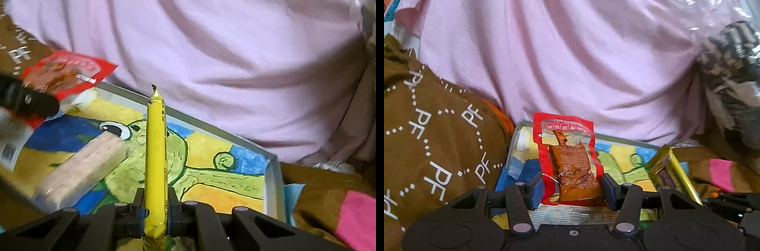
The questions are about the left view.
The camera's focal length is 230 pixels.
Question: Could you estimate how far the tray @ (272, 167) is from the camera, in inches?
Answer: Roughly 13.0 in.

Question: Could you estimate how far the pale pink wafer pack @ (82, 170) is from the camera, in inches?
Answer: Roughly 9.4 in.

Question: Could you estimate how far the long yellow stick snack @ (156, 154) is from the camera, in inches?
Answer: Roughly 5.0 in.

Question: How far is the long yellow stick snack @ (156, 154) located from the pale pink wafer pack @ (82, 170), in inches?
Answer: Roughly 5.5 in.

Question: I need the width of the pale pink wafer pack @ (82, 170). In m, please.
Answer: Roughly 0.042 m.

